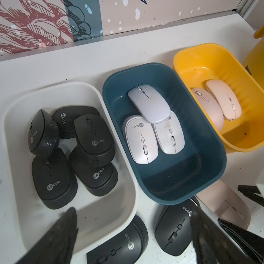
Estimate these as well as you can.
- measured fingertip distance to the white box @ <14, 114>: 26 centimeters.
